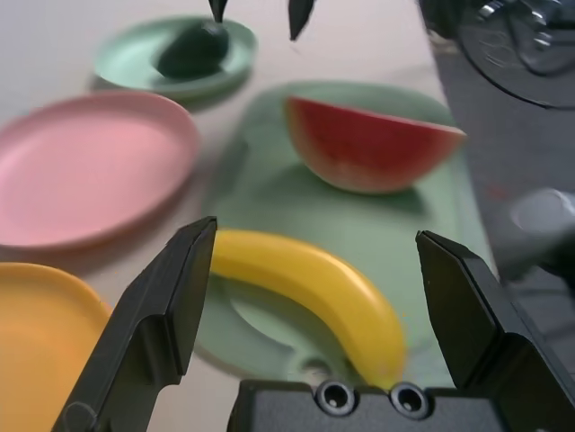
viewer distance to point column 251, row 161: 0.321m
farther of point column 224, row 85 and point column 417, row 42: point column 417, row 42
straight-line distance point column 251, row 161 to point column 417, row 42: 0.315m
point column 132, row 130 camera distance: 0.343m
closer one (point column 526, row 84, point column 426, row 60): point column 426, row 60
